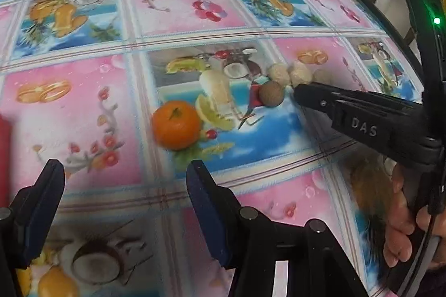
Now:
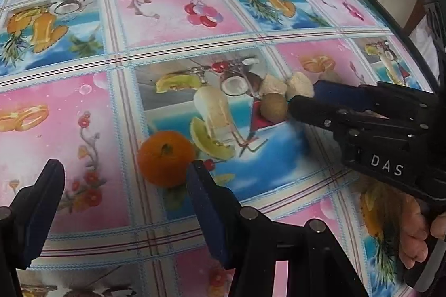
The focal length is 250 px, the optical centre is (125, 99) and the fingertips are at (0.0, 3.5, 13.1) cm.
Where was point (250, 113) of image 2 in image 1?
[249, 93]
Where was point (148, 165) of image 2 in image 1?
[159, 131]
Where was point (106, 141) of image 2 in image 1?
[123, 110]
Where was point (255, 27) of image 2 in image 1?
[256, 23]
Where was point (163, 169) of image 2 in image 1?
[172, 135]
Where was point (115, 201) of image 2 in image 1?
[130, 162]
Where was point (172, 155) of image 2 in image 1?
[180, 123]
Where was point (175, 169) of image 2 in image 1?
[182, 135]
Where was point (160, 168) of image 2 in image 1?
[170, 134]
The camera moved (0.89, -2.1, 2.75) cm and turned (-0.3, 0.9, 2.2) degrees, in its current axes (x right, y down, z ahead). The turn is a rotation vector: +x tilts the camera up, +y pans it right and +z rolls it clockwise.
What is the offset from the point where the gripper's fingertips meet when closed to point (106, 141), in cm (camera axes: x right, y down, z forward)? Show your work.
In image 1: (123, 110)
Lens distortion: small
Corrected for the turn = (123, 110) rotated by (0.3, -0.9, -2.2) degrees = (119, 109)
Shift in y = 109 - 141 = -32 px
Pixels from centre = 109 - 99 = 10 px
Depth = (focal length * move down - pixels from centre * move ahead) / shift = (250 * (-2.1) - 10 * 2.75) / (-32) = (-525 - 27.5) / (-32) = -552.5 / (-32) = 17.3 cm
Right of the camera = (x - centre x) * depth / focal length = (106 - 125) * 17.3 / 250 = -1.3 cm
Down from the camera = (y - centre y) * depth / focal length = (141 - 99) * 17.3 / 250 = 2.9 cm
Offset = (right, down, depth) - fingertips = (-1.3, 2.9, 17.3) - (0.0, 3.5, 13.1) = (-1.3, -0.6, 4.2) cm
Would the fingertips close on that exact spot? no
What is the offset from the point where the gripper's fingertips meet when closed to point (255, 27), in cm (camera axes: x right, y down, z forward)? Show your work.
In image 1: (256, 23)
Lens distortion: too large to triangulate
Estimated depth ≈ 23.4 cm
Right of the camera ≈ 13.9 cm
Down from the camera ≈ -7.7 cm
Offset = (right, down, depth) - fingertips = (13.9, -7.7, 23.4) - (0.0, 3.5, 13.1) = (13.9, -11.2, 10.3) cm
Would the fingertips close on that exact spot? no
